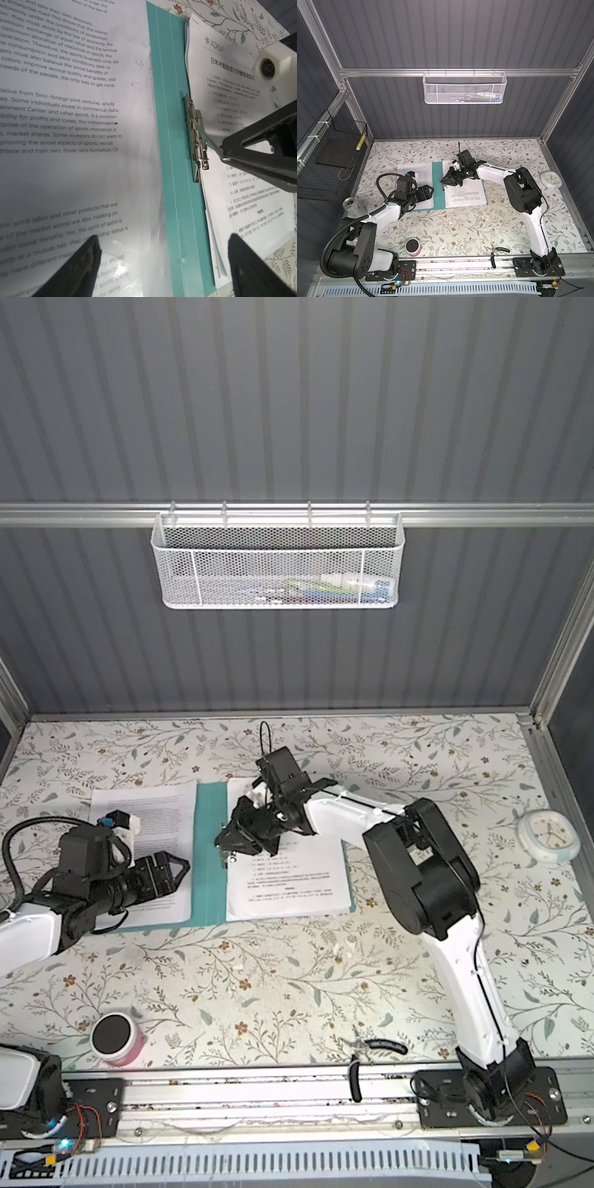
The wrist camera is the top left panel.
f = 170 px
Depth-wise, along the approach, the metal clip seen at [196, 138] lies in front of the fingers by 11.8 cm.
For the TCP to aim directly at the metal clip seen at [196, 138], the required in-plane correction is 4.2 cm to the right and 0.9 cm up.
